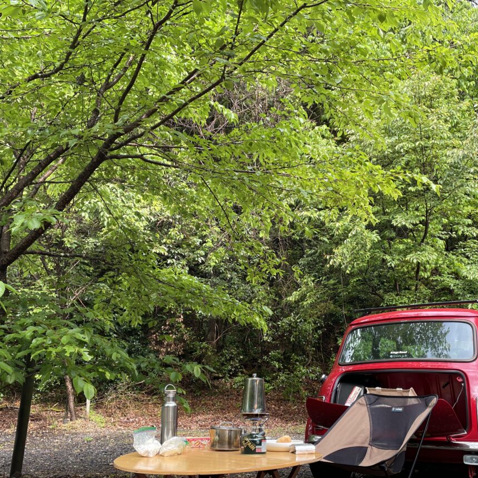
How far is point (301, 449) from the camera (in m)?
3.25
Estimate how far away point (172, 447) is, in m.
3.06
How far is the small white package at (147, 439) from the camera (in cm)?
304.5
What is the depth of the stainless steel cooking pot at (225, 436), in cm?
330.3
